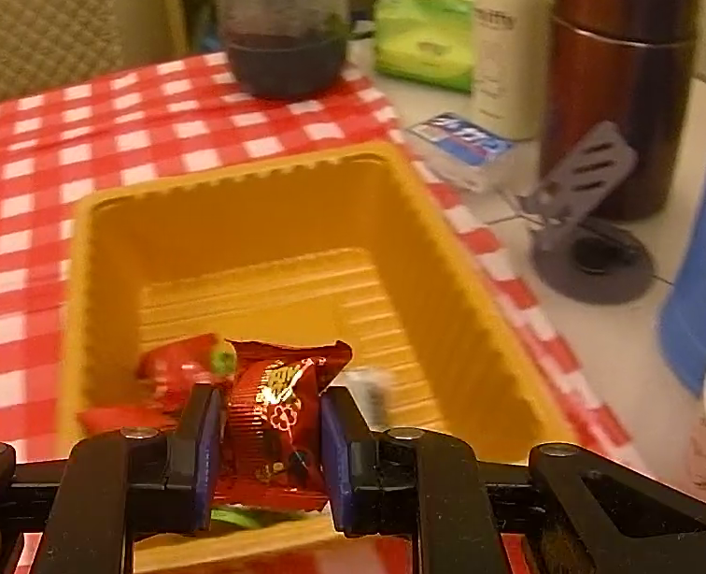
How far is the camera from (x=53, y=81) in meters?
1.222

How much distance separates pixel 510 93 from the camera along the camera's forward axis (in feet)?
1.834

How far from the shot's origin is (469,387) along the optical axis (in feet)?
1.132

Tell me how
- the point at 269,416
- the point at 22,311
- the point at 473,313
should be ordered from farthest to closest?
the point at 22,311 > the point at 473,313 > the point at 269,416

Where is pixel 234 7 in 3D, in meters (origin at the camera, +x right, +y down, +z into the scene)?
(-0.107, -0.261, 0.611)

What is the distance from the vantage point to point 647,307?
432 mm

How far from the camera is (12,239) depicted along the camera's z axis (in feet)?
1.655

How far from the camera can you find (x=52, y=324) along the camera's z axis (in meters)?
0.431

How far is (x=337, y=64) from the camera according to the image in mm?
654

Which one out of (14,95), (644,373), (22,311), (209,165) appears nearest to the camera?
(644,373)

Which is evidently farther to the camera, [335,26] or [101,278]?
[335,26]

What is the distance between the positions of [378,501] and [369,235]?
381 millimetres

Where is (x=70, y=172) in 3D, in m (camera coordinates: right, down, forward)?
(-0.249, -0.100, 0.577)

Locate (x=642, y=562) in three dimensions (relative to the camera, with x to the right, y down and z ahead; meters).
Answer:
(0.031, 0.029, 0.065)

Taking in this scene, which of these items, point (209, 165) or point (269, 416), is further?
point (209, 165)

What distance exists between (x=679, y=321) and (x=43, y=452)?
372 millimetres

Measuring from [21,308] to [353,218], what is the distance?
238mm

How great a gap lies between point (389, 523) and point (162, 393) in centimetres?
27.1

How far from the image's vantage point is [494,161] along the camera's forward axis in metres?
0.516

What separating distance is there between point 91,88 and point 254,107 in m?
0.210

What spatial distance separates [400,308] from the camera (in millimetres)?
427

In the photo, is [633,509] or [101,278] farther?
[101,278]

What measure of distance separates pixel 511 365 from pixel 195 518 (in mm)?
240
